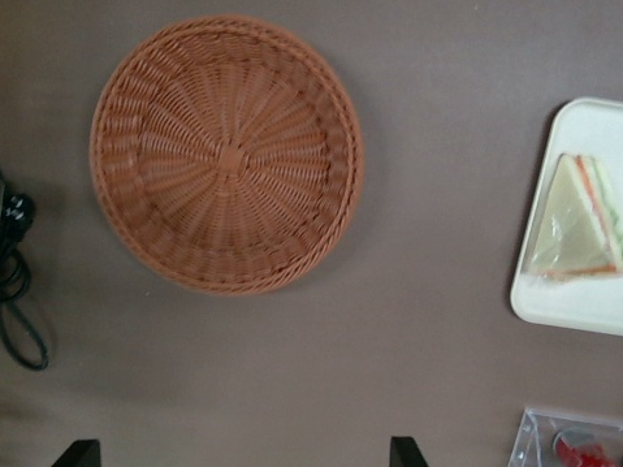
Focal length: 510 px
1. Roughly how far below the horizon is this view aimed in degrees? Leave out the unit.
77
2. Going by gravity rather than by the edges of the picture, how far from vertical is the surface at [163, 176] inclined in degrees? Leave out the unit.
89
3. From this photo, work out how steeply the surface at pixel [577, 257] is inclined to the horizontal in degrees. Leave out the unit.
85
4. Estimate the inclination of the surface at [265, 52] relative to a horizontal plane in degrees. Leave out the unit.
61
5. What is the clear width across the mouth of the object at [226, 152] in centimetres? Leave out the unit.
27.5
